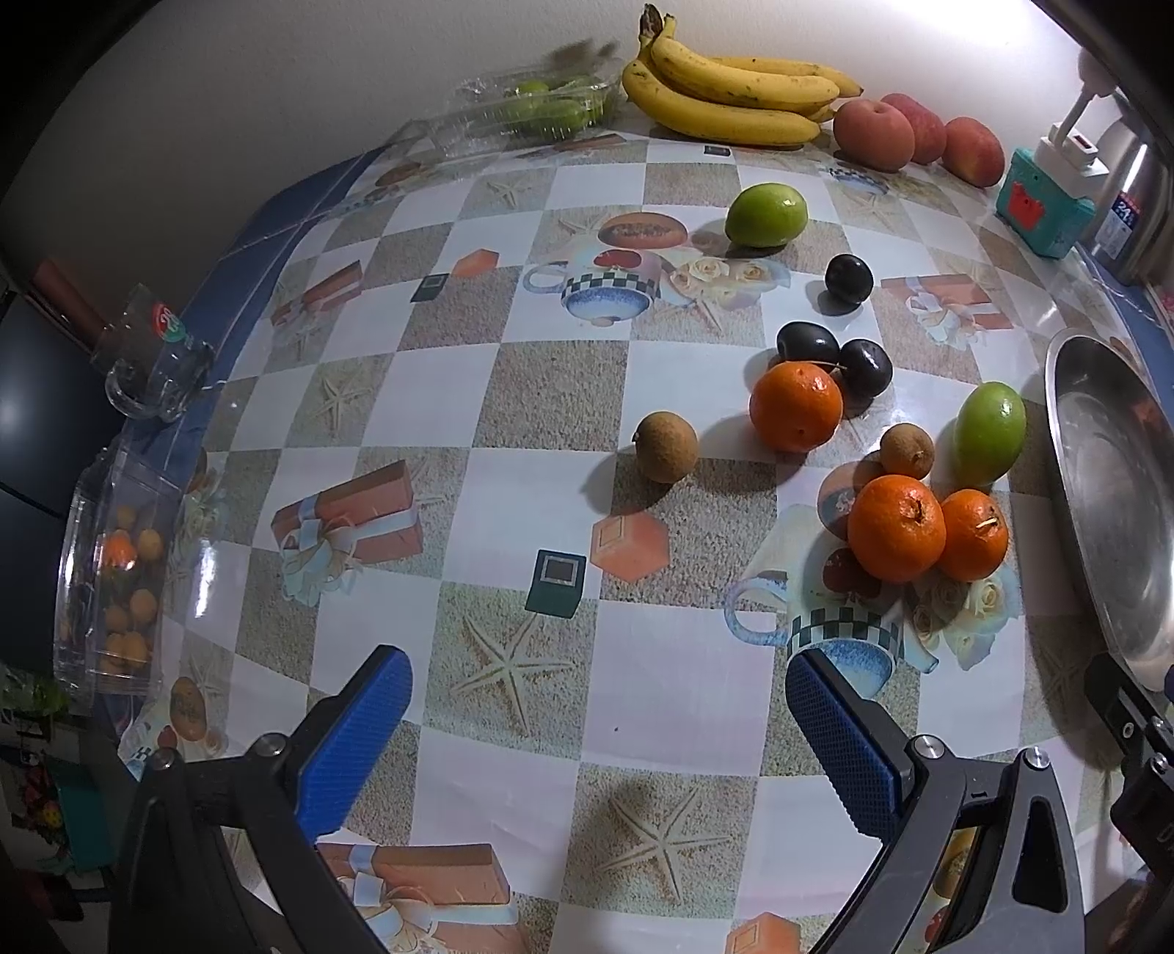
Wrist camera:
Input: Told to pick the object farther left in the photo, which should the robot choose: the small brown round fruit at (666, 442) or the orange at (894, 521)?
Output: the small brown round fruit
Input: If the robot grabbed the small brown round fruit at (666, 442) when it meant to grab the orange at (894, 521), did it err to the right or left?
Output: left
